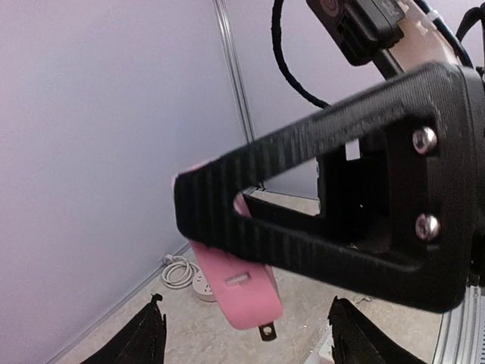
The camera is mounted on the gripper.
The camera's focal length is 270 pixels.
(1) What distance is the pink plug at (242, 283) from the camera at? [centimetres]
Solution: 7.7 centimetres.
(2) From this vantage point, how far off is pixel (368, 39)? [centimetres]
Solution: 8.7 centimetres.
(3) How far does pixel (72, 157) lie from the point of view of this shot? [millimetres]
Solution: 525 millimetres.
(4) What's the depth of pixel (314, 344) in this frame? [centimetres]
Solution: 44.0 centimetres.
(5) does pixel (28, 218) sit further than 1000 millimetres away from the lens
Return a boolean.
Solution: False
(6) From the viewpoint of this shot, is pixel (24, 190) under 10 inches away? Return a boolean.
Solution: False
